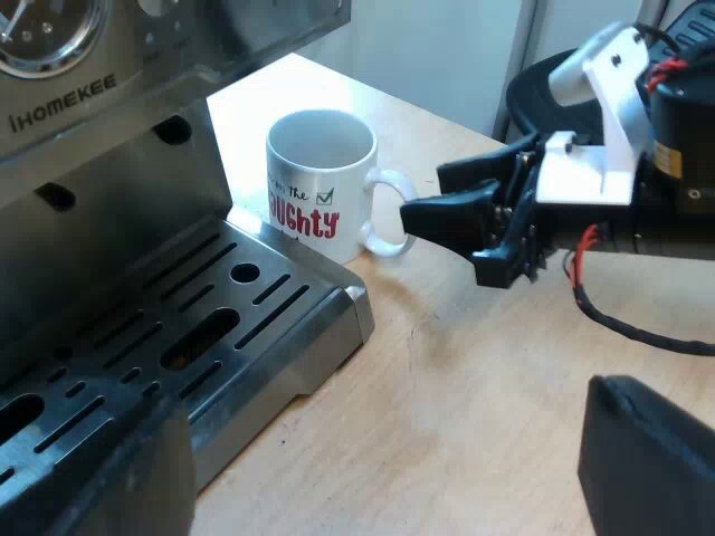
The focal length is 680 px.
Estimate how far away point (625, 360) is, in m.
0.481
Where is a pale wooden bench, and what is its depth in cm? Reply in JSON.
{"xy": [468, 391], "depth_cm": 45.1}
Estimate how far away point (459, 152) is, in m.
0.650
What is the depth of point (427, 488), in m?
0.399
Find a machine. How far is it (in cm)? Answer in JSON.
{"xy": [101, 190], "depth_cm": 37.9}
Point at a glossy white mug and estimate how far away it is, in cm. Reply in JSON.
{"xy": [321, 180], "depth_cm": 45.9}
